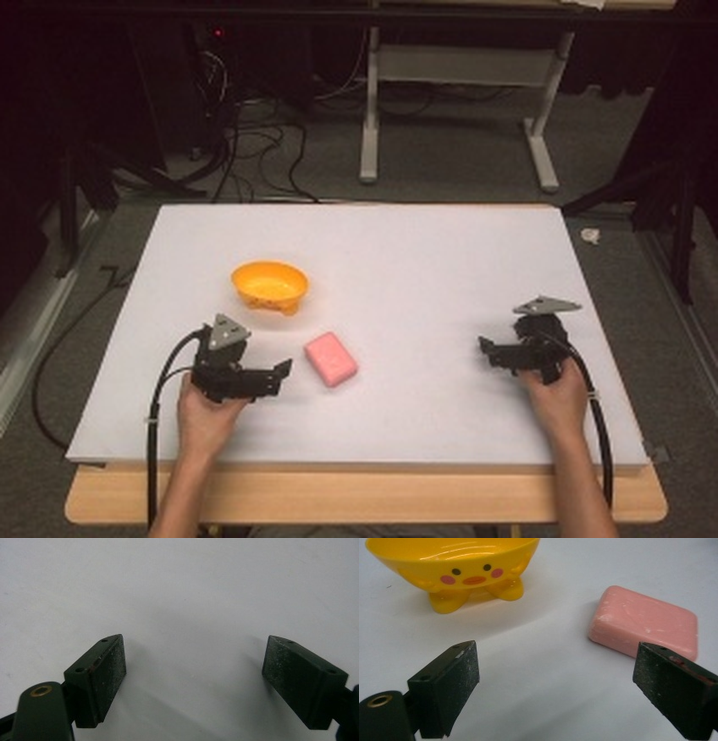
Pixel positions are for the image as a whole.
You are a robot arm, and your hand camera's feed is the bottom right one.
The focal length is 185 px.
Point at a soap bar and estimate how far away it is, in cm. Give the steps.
Location: (644, 623)
Endpoints: (596, 611), (697, 645)
Size in the image = sqrt((697 - 596)^2 + (645 - 611)^2) = 107 px
Physical size ≈ 7.5 cm
Depth = focal length * physical size / size in the image = 185 * 7.5 / 107 = 13.0 cm
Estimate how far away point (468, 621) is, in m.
0.16
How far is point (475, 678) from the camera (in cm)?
8.6
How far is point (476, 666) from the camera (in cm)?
8.8
